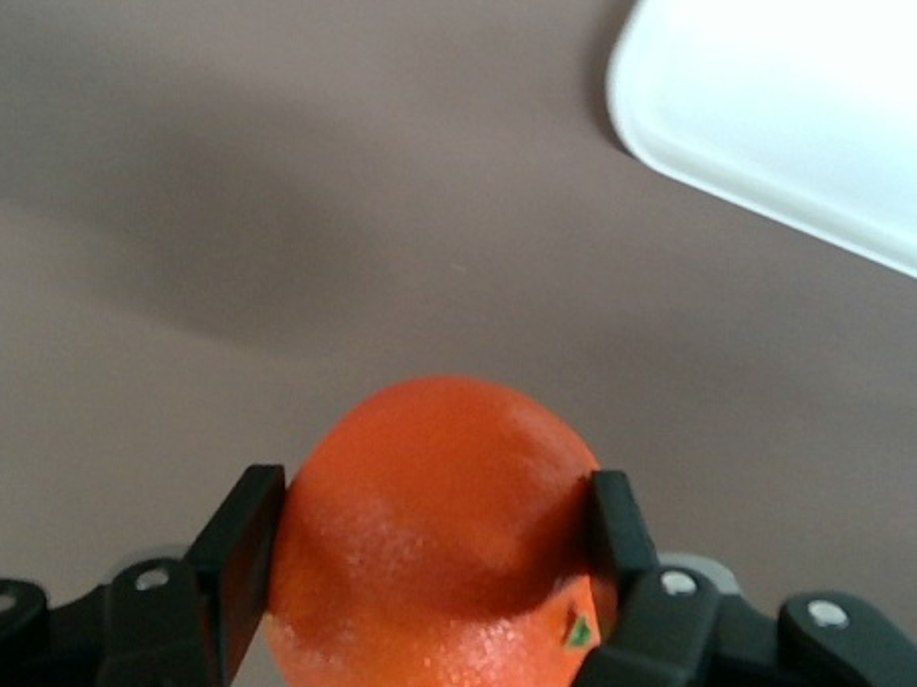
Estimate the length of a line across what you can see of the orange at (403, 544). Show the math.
Real size ~ 5.7 cm
Edges: (275, 544), (586, 544)
Apparent size = 586 - 275 = 311 px
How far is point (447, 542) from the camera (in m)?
0.130
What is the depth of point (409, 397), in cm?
15.6
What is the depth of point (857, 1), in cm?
25.8
